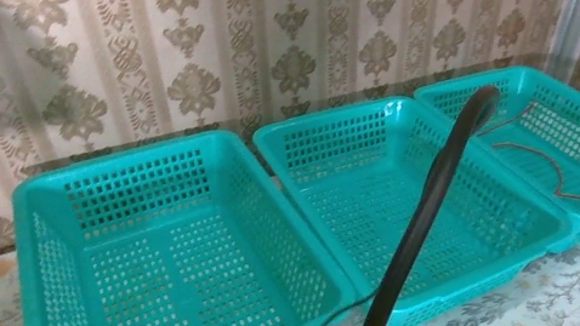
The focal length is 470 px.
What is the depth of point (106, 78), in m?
0.552
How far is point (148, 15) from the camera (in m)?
0.538
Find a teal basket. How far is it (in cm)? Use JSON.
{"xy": [175, 276], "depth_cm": 57.0}
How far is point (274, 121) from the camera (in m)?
0.707
